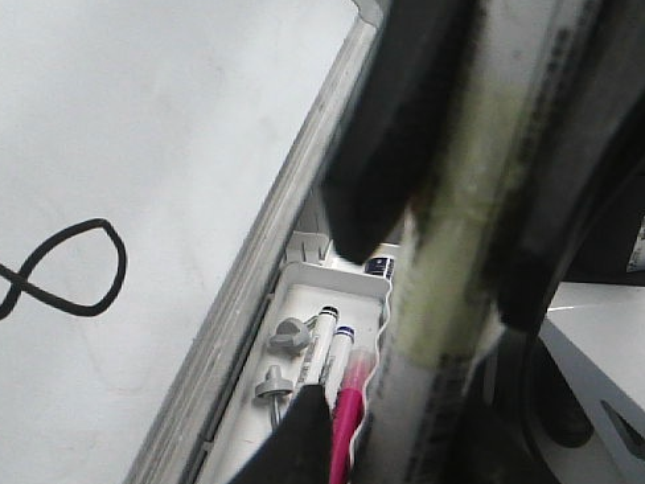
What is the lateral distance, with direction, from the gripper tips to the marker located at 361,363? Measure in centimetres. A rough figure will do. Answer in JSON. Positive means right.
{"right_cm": -1}
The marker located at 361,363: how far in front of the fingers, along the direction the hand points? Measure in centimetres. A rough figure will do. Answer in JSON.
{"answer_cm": 30}
